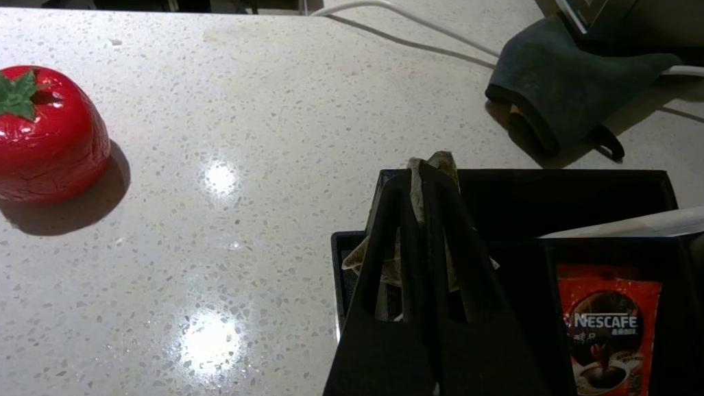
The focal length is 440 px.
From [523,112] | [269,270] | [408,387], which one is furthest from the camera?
[523,112]

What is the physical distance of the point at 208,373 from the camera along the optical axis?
0.798 feet

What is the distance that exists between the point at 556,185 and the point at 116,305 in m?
0.254

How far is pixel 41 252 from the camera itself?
0.276 meters

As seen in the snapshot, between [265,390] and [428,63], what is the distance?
295 millimetres

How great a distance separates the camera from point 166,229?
0.288 metres

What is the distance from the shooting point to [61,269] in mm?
270

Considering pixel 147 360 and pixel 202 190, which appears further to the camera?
pixel 202 190

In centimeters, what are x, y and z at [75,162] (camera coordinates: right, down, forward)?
(-16.0, -2.1, 26.6)

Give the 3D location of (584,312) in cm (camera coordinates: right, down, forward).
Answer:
(12.5, 6.2, 22.9)

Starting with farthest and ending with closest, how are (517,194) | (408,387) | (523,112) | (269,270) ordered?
1. (523,112)
2. (269,270)
3. (517,194)
4. (408,387)

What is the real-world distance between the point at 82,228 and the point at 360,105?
21.1 cm

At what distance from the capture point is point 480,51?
409 mm

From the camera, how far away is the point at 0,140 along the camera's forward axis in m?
0.245

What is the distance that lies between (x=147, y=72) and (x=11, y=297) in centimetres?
18.8

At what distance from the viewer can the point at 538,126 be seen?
334mm

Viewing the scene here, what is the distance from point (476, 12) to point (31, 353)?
1.464 ft

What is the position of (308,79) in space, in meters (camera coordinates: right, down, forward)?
(-0.036, -0.098, 0.369)

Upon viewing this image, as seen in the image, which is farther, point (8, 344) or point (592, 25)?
point (592, 25)

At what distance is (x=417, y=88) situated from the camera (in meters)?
0.374

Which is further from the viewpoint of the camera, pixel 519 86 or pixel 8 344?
pixel 519 86

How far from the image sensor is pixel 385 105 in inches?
14.18

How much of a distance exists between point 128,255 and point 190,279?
1.65 inches
